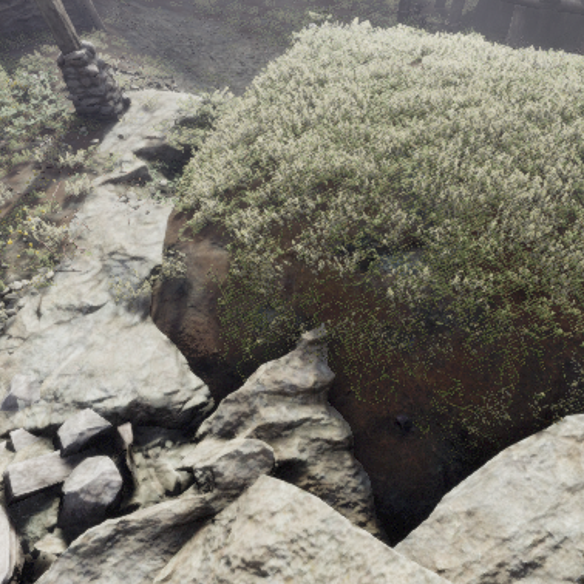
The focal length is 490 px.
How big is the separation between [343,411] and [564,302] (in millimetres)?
2830

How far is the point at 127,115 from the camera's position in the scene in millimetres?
9926

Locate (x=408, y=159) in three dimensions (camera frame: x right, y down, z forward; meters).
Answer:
(1.64, -1.86, 6.60)

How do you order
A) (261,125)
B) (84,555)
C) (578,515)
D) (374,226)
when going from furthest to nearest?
1. (261,125)
2. (374,226)
3. (84,555)
4. (578,515)

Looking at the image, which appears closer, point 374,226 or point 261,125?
point 374,226

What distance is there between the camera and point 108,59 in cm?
1274

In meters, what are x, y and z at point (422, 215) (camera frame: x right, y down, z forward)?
(1.70, -1.00, 6.15)

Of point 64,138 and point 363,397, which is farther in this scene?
point 64,138

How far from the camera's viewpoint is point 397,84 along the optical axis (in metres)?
7.75

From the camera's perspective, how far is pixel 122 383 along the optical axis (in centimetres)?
603

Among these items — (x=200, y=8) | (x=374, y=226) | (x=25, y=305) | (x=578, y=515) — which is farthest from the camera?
(x=200, y=8)

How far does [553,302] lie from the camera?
537 cm

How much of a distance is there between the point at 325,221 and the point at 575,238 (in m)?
3.13

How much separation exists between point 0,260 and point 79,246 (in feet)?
3.27

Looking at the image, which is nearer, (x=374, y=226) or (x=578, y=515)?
(x=578, y=515)

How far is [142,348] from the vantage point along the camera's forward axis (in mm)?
6457

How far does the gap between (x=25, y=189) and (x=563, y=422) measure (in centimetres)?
841

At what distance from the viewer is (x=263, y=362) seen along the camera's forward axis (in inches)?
245

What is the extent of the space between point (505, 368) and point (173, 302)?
13.9ft

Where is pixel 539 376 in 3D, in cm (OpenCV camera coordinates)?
(274, 92, 525)

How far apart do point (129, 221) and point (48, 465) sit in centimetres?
359

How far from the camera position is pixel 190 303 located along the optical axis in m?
6.78

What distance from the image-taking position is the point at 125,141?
366 inches
